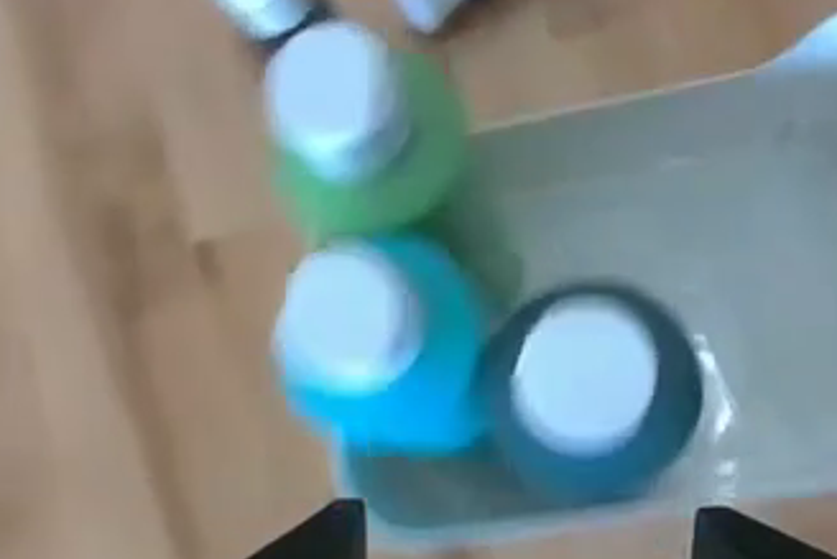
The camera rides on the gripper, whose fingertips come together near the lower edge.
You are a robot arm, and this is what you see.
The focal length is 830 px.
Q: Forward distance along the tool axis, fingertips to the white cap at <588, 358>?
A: For the fingertips to be even with the white cap at <588, 358>, the arm must advance 5.5 centimeters.
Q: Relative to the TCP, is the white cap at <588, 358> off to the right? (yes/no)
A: yes
